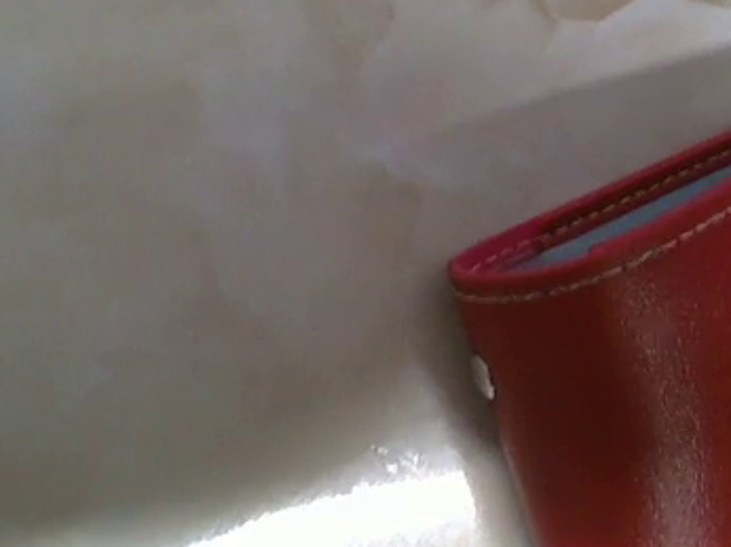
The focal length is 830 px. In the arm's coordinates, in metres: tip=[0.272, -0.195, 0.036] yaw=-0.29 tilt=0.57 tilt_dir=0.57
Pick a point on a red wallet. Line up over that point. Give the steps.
Red wallet: at (706, 319)
Going straight down, the gripper lands at: (298, 425)
Error right in the image: about 0.047 m
Error up in the image: about 0.016 m
Image right, in the arm's axes = (cos(yaw), sin(yaw)) = (cos(-0.29), sin(-0.29)) = (0.958, -0.286)
Image up, in the arm's axes = (-sin(yaw), cos(yaw)) = (0.286, 0.958)
Move = error right * image right + error up * image up = 0.047 * (0.958, -0.286) + 0.016 * (0.286, 0.958) = (0.050, 0.002) m
Goal = tip + move = (0.272, -0.195) + (0.050, 0.002) = (0.322, -0.193) m
Distance to move = sqrt(0.050^2 + 0.002^2) = 0.050 m
Lined up before moving (within 0.02 m)? 0.050 >= 0.02, so no
